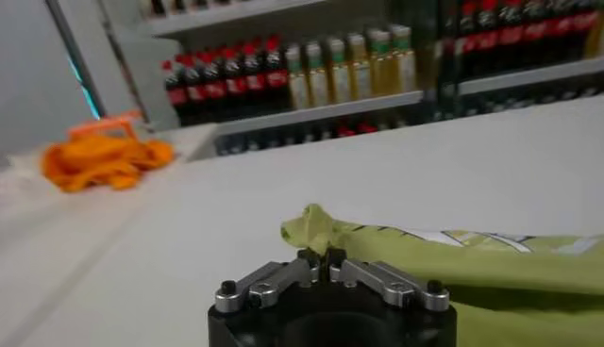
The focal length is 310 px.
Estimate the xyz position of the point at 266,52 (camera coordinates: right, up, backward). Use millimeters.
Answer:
(-117, 414, -1022)

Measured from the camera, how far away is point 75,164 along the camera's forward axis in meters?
0.629

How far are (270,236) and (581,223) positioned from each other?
31.0 centimetres

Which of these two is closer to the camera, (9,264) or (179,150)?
(9,264)

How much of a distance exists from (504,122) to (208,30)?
1.150 meters

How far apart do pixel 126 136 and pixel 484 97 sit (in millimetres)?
1247

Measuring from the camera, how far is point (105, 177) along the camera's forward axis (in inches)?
23.47

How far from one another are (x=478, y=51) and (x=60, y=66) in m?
1.882

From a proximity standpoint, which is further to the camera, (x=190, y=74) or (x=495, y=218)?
(x=190, y=74)

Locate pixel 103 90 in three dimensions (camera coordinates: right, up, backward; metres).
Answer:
(-1.056, 0.464, -1.638)

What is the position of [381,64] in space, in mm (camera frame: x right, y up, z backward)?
(263, 376, -1025)

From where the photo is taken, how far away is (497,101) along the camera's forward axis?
1.178 m

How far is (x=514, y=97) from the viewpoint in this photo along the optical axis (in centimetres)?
120.9

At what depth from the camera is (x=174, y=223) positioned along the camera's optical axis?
42.3 centimetres

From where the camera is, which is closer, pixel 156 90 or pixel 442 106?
pixel 442 106

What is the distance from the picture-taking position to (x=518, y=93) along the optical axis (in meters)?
1.219

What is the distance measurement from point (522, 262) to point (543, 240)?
3.8 centimetres

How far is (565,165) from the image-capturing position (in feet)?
1.243

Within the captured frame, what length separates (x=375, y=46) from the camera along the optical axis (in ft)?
3.335

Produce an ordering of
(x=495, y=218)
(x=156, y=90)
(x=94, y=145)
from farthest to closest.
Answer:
(x=156, y=90) > (x=94, y=145) > (x=495, y=218)

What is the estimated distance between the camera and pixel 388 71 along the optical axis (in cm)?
103.5

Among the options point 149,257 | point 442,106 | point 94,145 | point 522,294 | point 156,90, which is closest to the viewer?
point 522,294

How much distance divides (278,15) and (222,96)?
0.429m
